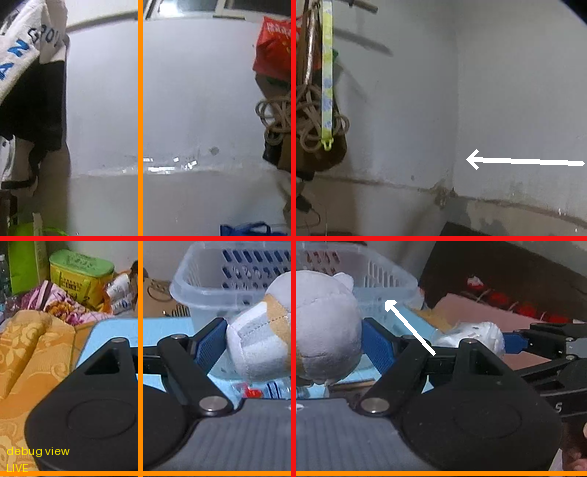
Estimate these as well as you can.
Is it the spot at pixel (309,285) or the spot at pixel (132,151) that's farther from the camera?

the spot at pixel (132,151)

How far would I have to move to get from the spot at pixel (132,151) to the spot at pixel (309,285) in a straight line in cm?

100.9 cm

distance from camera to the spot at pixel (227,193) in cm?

98.9 cm

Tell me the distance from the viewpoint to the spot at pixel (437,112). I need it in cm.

110.3 cm

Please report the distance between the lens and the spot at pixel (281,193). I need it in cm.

104.7 cm

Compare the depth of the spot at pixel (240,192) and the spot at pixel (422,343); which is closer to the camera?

the spot at pixel (422,343)

